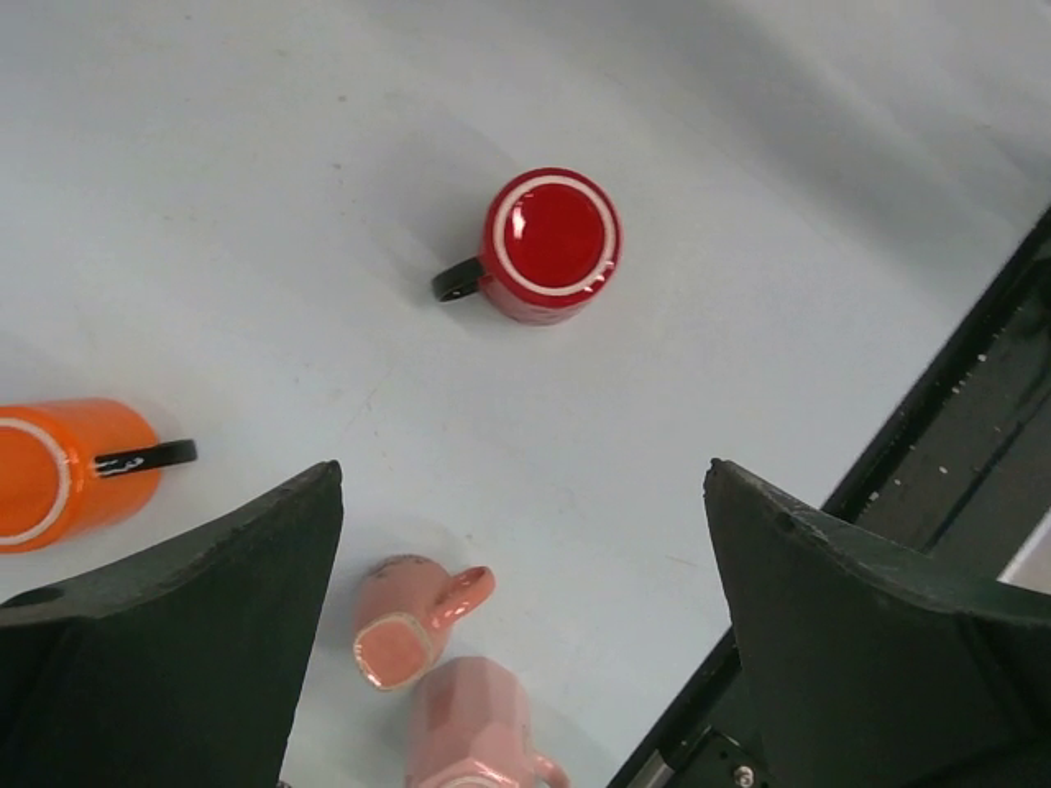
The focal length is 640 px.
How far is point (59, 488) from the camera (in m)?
0.349
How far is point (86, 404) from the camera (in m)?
0.405
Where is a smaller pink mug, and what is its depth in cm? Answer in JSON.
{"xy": [411, 603], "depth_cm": 37.7}
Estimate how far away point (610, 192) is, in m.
0.458
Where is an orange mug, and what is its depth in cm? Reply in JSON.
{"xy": [82, 460], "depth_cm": 35.4}
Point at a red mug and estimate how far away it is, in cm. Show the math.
Pixel: (549, 255)
Edge pixels: (487, 219), (590, 297)
Apparent size = √((590 − 487)² + (297 − 219)²) = 129 px
Actual size ≈ 7.5 cm
Distance = focal length × actual size ÷ apparent size = 640 × 7.5 ÷ 129 = 37.2 cm
